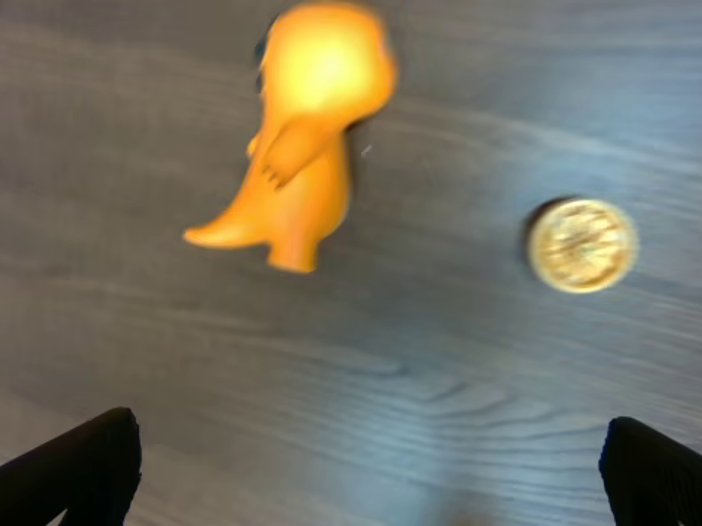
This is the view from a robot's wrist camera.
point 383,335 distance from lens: 30.6 cm
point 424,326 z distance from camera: 29.8 cm
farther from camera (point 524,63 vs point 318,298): point 318,298
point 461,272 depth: 28.5 cm
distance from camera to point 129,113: 32.4 cm
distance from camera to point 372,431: 32.0 cm
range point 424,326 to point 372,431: 8.4 cm
